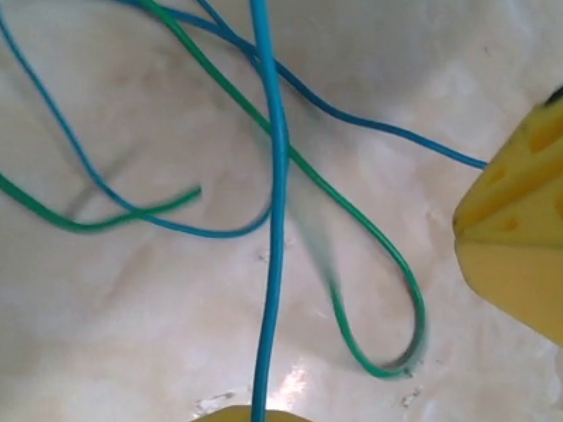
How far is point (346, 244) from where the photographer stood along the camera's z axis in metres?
0.20

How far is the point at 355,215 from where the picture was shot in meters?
0.20

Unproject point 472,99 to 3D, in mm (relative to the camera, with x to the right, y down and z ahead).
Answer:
(84, -49, 250)

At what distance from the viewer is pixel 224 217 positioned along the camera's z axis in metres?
0.18

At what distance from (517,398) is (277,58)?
0.17m

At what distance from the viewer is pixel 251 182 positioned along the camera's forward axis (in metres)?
0.18

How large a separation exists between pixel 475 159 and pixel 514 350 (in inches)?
3.23

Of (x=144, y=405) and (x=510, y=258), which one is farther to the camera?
(x=144, y=405)

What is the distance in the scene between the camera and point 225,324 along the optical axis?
0.17m

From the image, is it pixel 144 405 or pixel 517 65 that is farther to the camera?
pixel 517 65

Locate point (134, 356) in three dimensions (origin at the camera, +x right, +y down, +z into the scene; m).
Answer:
(-0.042, 0.041, 0.154)

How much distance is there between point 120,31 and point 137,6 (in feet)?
0.04

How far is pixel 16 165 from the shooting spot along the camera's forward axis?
148 millimetres

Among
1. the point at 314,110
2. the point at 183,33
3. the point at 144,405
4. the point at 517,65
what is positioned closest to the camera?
the point at 144,405

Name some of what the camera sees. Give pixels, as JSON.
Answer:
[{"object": "cables", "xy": [273, 244]}, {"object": "blue cable", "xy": [279, 176]}]

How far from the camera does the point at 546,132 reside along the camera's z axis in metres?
0.12

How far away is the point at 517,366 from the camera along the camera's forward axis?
23.3 centimetres

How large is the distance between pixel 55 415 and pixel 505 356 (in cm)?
17.7
